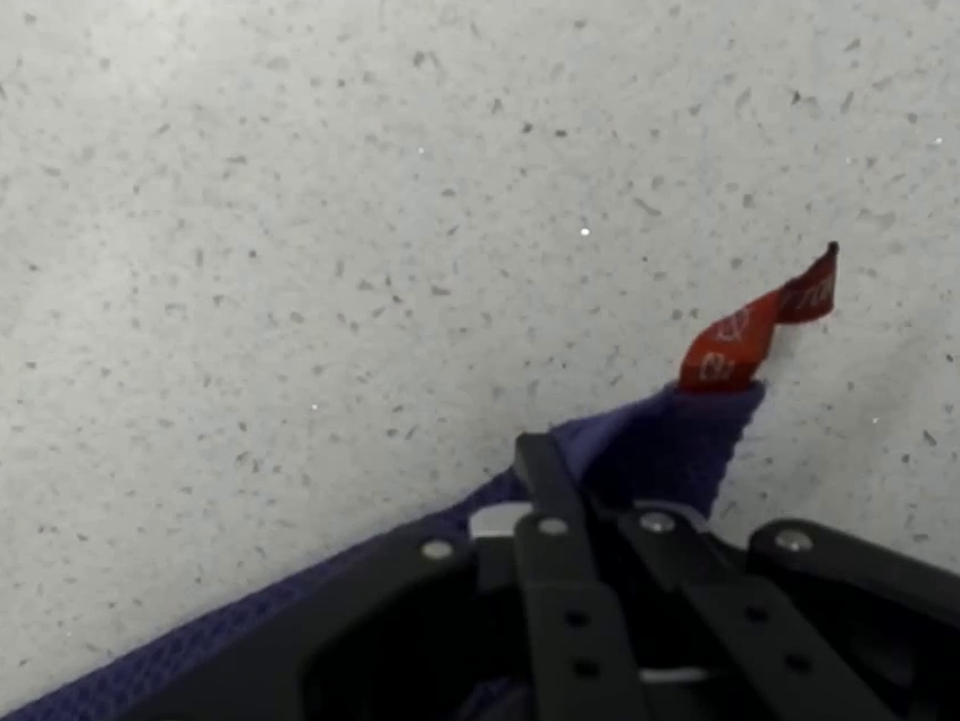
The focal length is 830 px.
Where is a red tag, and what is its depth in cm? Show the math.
Pixel: (725, 355)
Edge pixels: (688, 391), (836, 262)
Apparent size = sqrt((836 - 688)**2 + (391 - 262)**2) = 196 px
Physical size ~ 4.0 cm
Distance = focal length * physical size / apparent size = 830 * 4.0 / 196 = 16.9 cm
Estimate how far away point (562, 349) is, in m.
0.180
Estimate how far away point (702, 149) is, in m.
0.166
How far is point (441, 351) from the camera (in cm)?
18.1
